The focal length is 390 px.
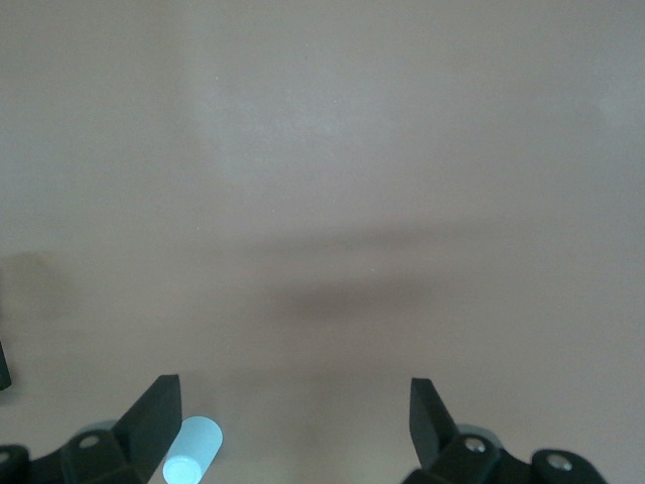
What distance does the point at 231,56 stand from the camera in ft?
1.74

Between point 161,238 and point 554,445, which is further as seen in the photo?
point 554,445

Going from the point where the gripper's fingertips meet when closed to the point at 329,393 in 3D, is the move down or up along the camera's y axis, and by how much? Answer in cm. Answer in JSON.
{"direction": "down", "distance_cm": 18.1}

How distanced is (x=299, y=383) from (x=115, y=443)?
537mm

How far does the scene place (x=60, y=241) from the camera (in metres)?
0.58

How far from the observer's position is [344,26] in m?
0.52

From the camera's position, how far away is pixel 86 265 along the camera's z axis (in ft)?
1.93

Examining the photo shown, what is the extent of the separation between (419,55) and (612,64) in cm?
26.5

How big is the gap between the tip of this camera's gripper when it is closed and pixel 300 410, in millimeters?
513

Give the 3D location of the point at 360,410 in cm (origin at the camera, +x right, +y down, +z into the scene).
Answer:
(5.7, 27.1, 63.0)

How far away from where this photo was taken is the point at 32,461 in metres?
0.10

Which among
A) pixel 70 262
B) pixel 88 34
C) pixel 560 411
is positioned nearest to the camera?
pixel 88 34

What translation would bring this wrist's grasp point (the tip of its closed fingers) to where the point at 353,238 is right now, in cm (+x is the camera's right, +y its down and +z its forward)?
(5.2, -6.7, 41.4)

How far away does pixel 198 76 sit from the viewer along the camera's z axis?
0.54 metres

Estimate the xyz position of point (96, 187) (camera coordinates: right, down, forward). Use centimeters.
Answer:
(-33.4, -8.2, 56.5)

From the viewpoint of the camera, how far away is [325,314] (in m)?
0.60

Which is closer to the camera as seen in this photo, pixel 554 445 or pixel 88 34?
pixel 88 34

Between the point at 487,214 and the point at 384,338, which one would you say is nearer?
the point at 487,214

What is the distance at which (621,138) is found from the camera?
54.9cm

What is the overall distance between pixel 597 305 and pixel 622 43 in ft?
1.22

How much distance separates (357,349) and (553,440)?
14.37 inches

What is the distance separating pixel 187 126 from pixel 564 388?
706 millimetres

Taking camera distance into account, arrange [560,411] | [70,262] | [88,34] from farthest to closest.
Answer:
[560,411] > [70,262] > [88,34]

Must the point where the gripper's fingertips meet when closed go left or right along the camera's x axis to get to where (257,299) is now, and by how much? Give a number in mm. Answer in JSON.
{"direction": "left", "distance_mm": 92}

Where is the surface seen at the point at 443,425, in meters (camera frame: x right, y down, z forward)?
(0.037, 0.056, 0.120)

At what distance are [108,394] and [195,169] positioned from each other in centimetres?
39.3

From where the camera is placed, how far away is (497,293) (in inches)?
23.30
